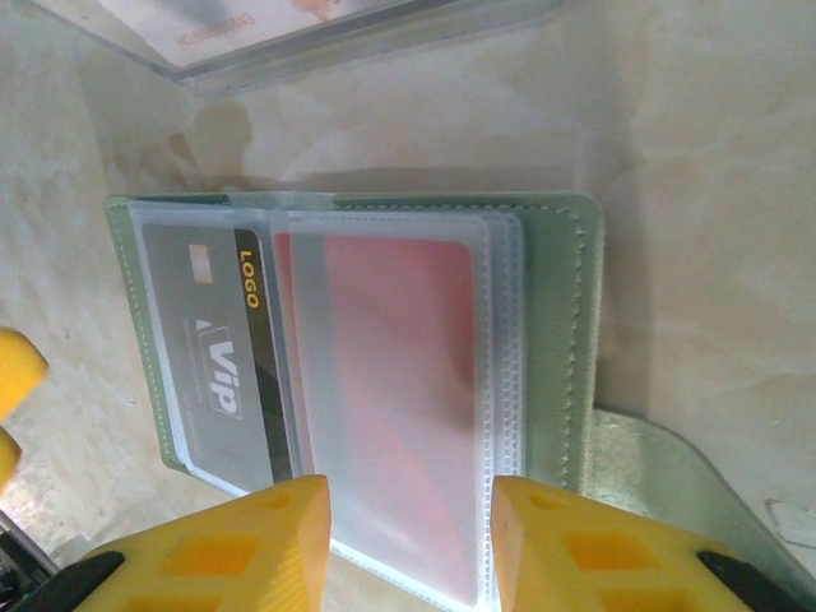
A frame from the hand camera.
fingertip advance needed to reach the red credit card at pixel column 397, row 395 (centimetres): 2.3
